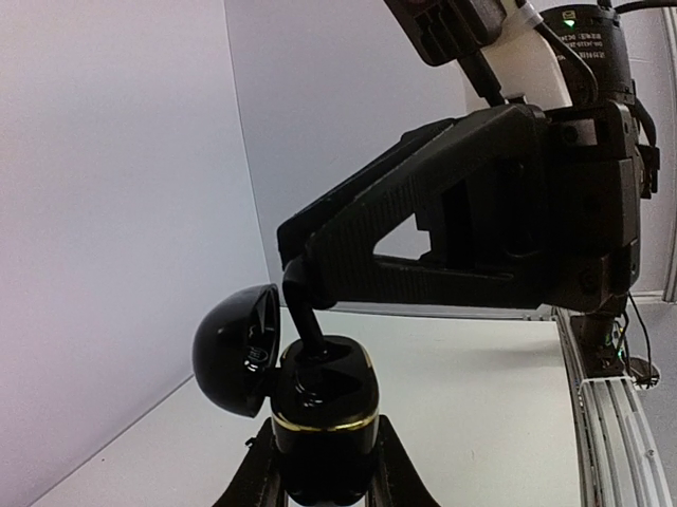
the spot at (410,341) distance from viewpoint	71.1 centimeters
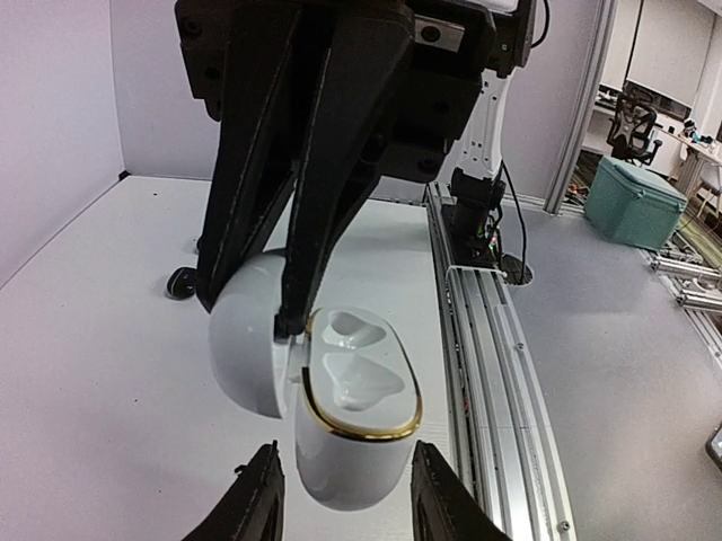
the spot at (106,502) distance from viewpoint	26.1 centimeters
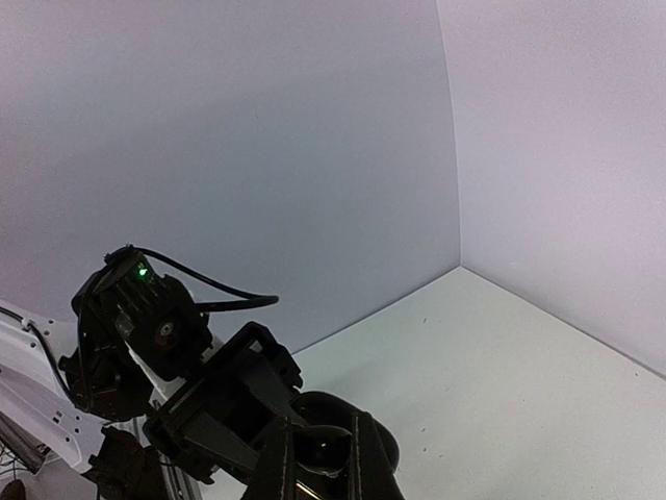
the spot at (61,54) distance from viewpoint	33.6 centimeters
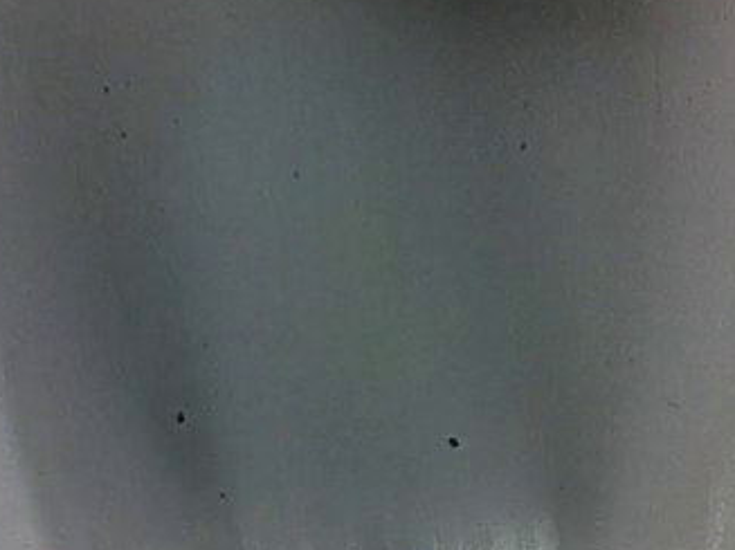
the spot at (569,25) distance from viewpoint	8.2 centimeters
